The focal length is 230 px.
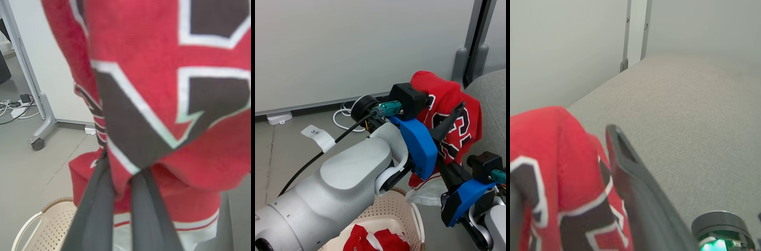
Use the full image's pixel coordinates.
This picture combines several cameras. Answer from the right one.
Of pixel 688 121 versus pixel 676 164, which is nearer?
pixel 676 164

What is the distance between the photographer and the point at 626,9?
1.371 meters

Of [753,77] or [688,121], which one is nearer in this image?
[688,121]

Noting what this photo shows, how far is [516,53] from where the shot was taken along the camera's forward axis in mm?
699

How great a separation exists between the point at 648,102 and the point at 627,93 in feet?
0.280

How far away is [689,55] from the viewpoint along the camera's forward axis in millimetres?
1242

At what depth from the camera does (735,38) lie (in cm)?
131.3

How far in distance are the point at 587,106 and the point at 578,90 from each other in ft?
1.693

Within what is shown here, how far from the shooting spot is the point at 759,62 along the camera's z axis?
4.431 ft

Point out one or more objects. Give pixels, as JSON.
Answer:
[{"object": "cloth", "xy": [545, 159]}]

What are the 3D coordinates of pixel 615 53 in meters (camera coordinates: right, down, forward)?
(-0.123, -0.459, 1.423)

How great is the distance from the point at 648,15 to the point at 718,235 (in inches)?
54.86

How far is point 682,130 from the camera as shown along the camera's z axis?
0.587 metres

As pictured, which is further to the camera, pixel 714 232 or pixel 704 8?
pixel 704 8

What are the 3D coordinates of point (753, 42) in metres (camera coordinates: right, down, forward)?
(0.605, -0.436, 1.304)

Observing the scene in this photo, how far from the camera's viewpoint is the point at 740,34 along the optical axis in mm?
1299

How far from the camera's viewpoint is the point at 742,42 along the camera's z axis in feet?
4.321

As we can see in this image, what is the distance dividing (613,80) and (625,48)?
2.291 feet
